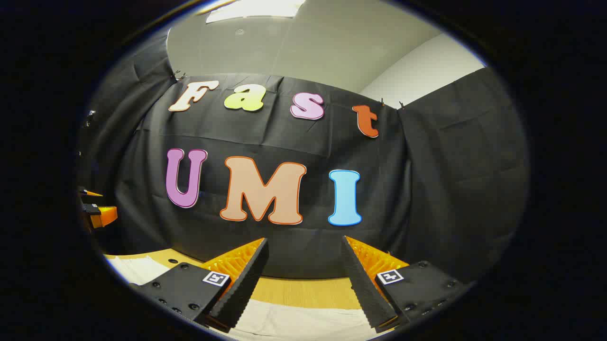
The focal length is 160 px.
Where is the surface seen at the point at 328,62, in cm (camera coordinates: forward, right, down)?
(160.9, 34.7, -182.3)

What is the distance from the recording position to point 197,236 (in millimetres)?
572

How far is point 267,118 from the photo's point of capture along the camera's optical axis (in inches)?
28.21

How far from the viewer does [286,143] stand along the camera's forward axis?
71.1 cm

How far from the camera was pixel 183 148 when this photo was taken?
0.582 meters

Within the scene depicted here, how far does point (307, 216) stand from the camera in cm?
67.6

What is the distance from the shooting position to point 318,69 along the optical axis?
1774 mm

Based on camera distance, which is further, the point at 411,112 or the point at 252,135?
the point at 411,112

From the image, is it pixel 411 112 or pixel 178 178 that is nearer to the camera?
pixel 178 178

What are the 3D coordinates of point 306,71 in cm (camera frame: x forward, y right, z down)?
(183.6, 3.5, -178.4)

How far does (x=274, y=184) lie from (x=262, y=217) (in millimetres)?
175

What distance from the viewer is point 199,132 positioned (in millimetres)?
615

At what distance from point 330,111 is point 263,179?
0.587 m

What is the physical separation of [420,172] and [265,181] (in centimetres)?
93.6

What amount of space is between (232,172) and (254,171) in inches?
4.29

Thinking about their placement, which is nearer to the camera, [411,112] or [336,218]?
[336,218]

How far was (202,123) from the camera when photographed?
624mm

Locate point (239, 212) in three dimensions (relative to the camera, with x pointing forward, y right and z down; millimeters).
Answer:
(628, -295, 196)

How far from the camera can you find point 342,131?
796mm

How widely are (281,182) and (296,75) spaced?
7.232ft

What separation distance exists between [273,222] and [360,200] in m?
0.442
